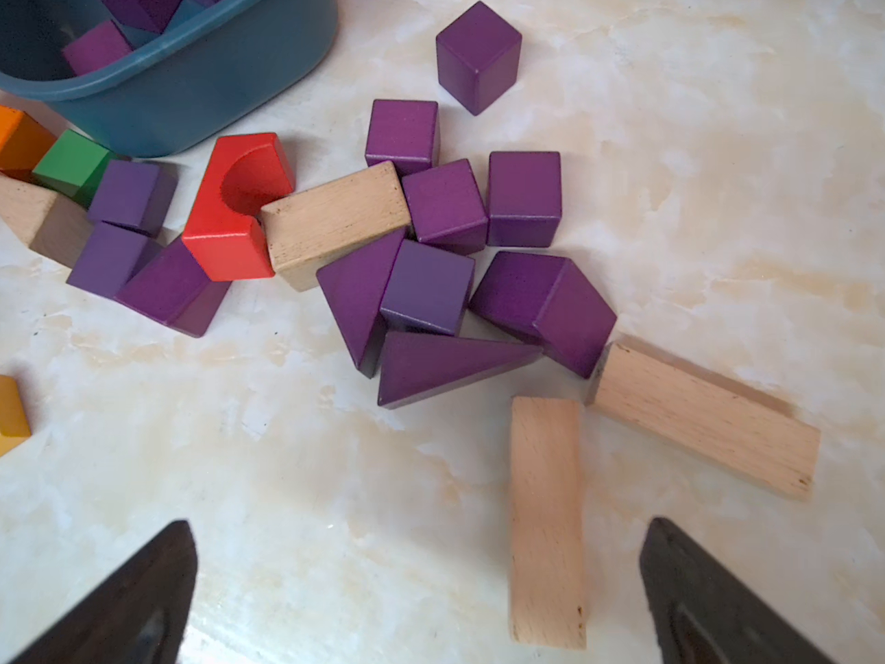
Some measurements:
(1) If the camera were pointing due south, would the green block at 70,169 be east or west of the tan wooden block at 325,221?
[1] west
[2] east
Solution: 2
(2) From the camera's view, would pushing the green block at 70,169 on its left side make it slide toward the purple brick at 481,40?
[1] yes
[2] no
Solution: 1
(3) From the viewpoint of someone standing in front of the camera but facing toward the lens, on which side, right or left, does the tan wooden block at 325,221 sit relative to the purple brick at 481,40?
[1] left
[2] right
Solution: 2
